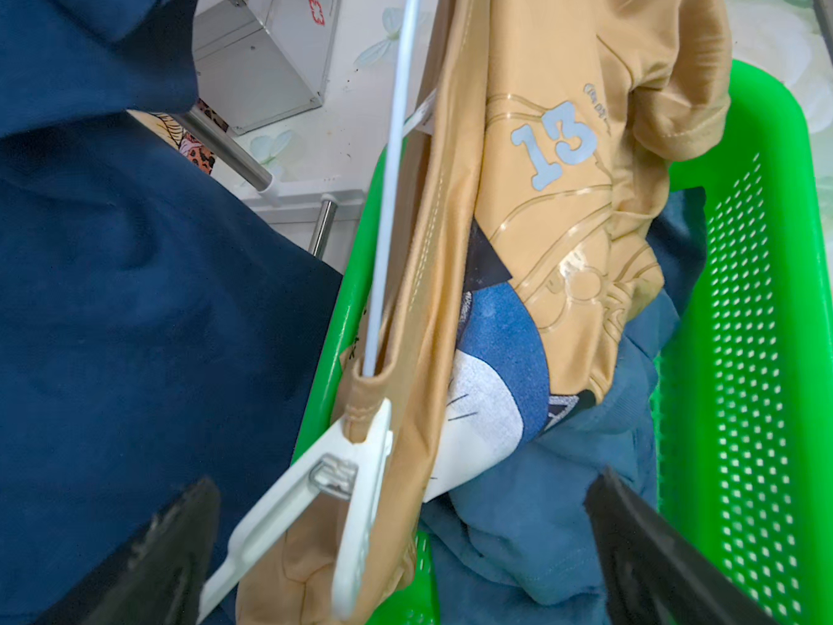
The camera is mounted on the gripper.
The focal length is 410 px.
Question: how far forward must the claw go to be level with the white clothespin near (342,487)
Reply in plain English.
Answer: 2.3 centimeters more.

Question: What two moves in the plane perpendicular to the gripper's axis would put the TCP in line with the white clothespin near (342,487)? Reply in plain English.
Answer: It's 2.1 centimeters left and 2.5 centimeters down in the gripper's frame.

